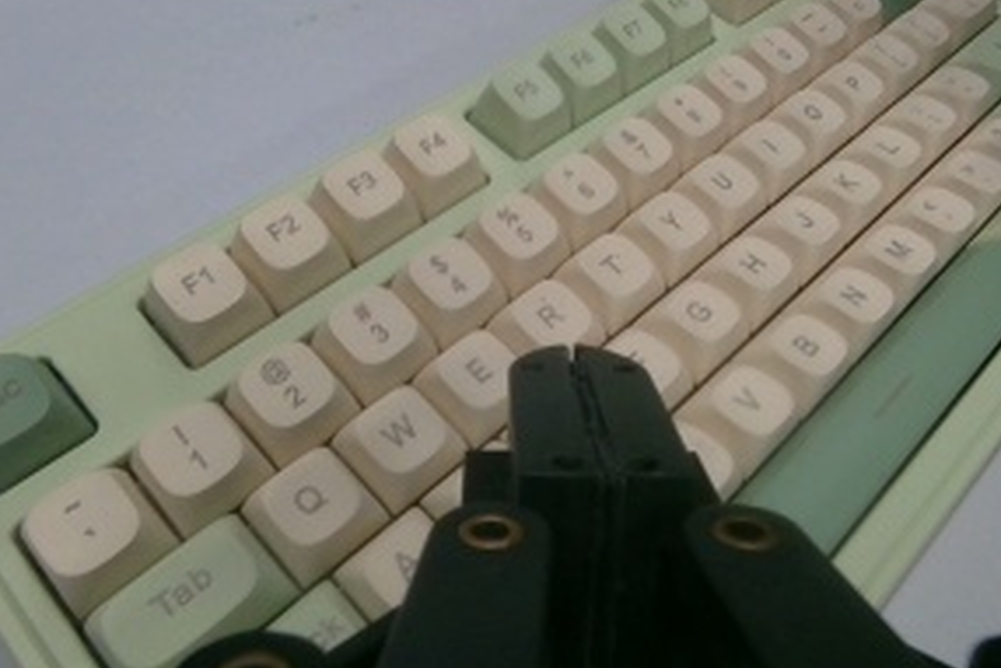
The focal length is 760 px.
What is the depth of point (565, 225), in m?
0.162
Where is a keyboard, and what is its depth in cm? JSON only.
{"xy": [796, 187], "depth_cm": 18.2}
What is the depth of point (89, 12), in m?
0.246
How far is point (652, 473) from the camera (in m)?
0.076
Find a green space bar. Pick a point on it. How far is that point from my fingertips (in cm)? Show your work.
Where the fingertips would meet: pixel (555, 418), depth ≈ 11.4 cm
Green space bar: pixel (820, 480), depth ≈ 13.5 cm
Forward = object depth - fingertip depth = 13.5 - 11.4 = 2.1 cm
Right of the fingertips ≈ 4.9 cm
Down from the fingertips ≈ 1.3 cm
Straight-line distance = sqrt(forward^2 + right^2 + down^2) = sqrt(2.1^2 + 4.9^2 + 1.3^2) = 5.5 cm
